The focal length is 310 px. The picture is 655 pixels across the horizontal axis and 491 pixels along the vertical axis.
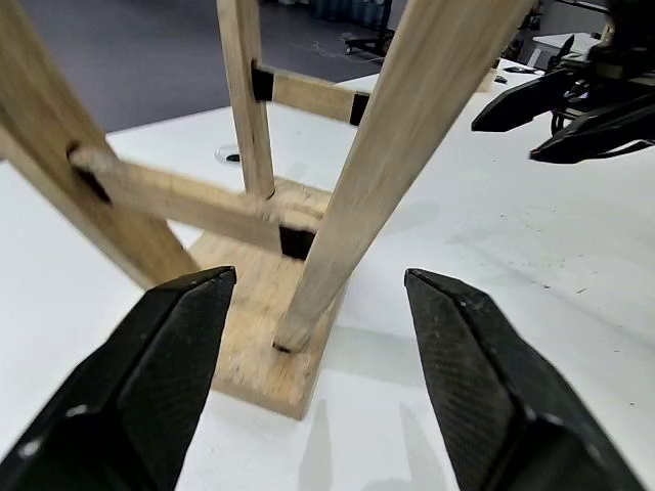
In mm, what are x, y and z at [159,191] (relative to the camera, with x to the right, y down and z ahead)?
(-66, -27, 120)

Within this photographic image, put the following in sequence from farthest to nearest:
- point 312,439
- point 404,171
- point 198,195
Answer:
point 312,439
point 198,195
point 404,171

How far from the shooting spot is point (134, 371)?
5.4cm

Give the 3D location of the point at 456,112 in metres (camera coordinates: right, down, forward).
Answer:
(0.030, -0.035, 0.072)

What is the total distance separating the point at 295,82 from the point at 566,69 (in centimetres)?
19.6

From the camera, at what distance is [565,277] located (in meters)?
0.32

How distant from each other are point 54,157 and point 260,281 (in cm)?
15.1

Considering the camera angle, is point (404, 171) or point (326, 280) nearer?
point (404, 171)

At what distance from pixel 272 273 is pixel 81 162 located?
0.500ft

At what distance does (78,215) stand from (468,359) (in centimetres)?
15.5

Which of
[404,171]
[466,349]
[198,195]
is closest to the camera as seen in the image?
[466,349]

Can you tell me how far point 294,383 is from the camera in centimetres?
19.6

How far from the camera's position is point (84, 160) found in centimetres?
12.1

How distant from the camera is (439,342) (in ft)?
0.24

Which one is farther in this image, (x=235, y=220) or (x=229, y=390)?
(x=229, y=390)

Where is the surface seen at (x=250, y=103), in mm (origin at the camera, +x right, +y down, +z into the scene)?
(-62, -125, 245)

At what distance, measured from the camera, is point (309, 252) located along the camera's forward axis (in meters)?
0.12

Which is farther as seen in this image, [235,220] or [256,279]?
[256,279]

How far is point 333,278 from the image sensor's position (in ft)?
0.42

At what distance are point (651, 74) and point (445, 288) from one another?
0.25 metres

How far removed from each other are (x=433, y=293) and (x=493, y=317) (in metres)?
0.02

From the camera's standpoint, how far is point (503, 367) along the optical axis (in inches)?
2.16

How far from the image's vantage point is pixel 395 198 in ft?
0.30
